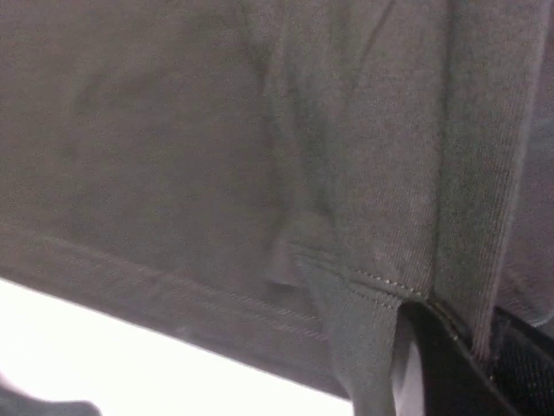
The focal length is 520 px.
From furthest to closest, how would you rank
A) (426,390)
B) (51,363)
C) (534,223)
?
(51,363) > (534,223) > (426,390)

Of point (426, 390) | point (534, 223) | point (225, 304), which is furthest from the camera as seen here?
point (225, 304)

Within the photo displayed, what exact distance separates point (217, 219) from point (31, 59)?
0.328ft

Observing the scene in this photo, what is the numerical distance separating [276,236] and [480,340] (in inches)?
3.92

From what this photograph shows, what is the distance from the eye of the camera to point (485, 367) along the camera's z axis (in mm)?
99

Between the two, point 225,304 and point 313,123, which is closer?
point 313,123

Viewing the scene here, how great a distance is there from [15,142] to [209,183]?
89 mm

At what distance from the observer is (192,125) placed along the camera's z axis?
0.20 m

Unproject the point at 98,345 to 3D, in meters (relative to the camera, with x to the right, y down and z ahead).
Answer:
(-0.082, 0.063, 0.235)

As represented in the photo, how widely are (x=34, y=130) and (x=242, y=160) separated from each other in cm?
9.1

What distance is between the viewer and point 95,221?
0.21m

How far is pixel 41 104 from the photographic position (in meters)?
0.21

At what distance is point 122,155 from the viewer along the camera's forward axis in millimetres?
204

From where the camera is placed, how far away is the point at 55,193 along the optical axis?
0.21 metres

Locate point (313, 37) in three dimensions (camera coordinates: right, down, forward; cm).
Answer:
(1.2, -5.5, 17.2)

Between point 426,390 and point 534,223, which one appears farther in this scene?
point 534,223

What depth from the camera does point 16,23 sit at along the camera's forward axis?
0.21 m

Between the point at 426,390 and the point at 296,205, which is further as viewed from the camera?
the point at 296,205

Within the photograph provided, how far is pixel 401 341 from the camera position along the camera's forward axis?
0.379 feet

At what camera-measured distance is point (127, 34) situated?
195mm

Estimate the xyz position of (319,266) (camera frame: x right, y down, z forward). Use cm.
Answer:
(1.5, 2.0, 18.1)

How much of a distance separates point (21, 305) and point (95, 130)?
0.10m

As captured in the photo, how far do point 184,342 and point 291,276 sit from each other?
63 mm
